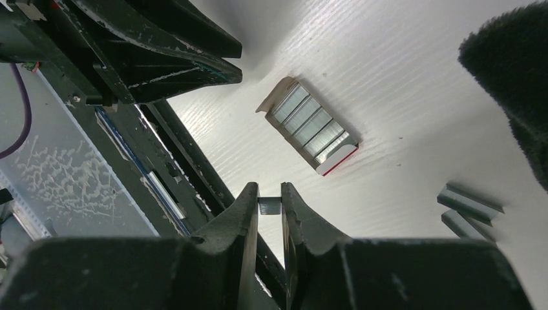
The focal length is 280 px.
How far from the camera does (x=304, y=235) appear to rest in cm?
7.8

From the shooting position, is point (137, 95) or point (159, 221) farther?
point (159, 221)

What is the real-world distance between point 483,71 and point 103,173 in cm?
42.4

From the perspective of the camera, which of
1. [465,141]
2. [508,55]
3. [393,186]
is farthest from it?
[393,186]

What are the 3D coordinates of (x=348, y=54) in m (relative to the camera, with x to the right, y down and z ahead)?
(0.052, -0.070, 0.191)

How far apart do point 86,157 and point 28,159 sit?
18.5cm

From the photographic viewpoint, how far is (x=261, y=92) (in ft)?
0.764

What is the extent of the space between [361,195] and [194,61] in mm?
161

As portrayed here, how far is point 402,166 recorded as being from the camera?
203 millimetres

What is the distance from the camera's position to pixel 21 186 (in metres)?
0.540

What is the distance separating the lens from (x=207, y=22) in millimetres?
191

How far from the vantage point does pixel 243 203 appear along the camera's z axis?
10.8 centimetres

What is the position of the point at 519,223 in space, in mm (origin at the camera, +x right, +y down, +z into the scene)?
(162, 44, 181)

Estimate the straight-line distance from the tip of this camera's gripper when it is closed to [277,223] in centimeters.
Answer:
14.0

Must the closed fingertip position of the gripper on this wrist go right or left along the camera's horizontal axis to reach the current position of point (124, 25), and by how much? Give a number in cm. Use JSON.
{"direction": "left", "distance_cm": 7.2}

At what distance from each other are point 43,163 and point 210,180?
1.135 feet

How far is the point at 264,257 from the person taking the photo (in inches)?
12.33

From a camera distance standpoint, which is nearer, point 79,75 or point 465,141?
point 79,75

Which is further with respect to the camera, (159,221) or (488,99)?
(159,221)

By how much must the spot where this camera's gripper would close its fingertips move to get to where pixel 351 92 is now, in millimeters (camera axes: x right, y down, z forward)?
(58, -62, 50)

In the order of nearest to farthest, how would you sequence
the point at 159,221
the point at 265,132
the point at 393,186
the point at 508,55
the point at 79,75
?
the point at 508,55
the point at 79,75
the point at 393,186
the point at 265,132
the point at 159,221

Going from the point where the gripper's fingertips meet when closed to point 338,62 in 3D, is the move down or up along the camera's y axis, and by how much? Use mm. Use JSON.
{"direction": "up", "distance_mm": 83}

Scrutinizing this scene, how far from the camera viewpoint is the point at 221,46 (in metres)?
0.211

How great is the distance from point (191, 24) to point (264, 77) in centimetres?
6.7

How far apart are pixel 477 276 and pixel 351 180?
198mm

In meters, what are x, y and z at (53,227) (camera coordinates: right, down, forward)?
(-0.433, 0.140, 0.546)

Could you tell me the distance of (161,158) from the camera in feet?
1.052
